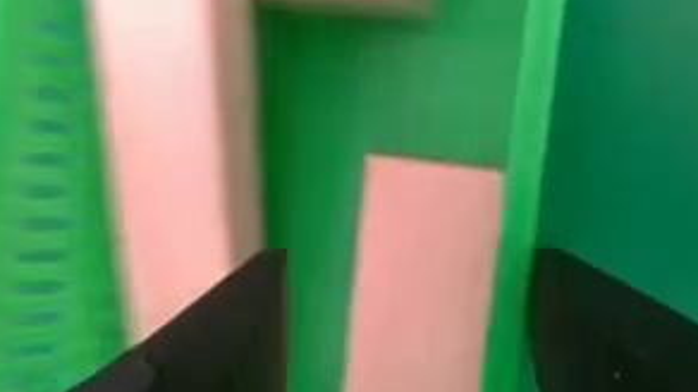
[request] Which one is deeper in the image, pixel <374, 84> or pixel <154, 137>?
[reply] Pixel <374, 84>
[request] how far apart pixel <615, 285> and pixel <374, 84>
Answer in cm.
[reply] 10.1 centimeters
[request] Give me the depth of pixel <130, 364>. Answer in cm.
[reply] 7.0 centimeters
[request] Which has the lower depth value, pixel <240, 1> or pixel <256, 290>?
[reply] Pixel <256, 290>
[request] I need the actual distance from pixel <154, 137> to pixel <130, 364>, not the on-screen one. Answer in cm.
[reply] 9.4 centimeters
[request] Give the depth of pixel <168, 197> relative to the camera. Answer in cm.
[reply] 16.0 centimeters
